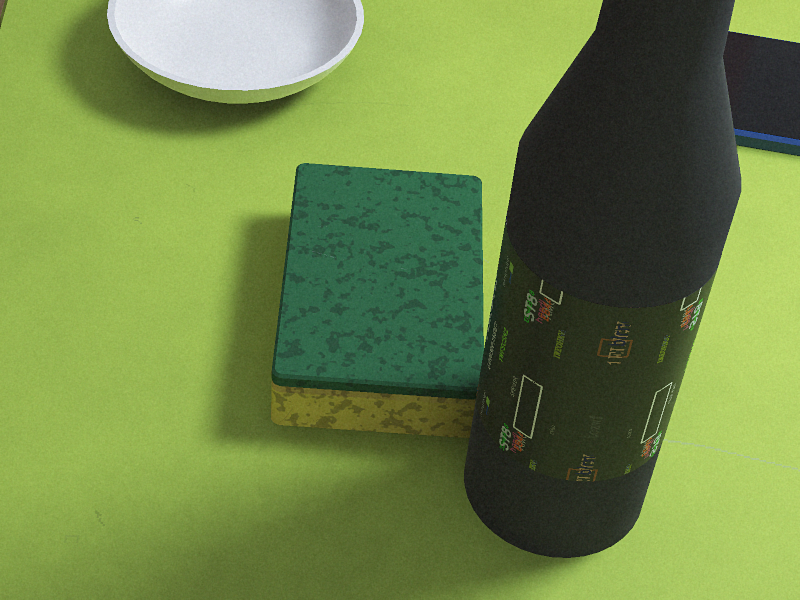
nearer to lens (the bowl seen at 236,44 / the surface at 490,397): the surface at 490,397
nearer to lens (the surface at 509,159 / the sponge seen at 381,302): the sponge seen at 381,302
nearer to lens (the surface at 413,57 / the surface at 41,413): the surface at 41,413
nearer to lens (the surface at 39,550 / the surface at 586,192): the surface at 586,192
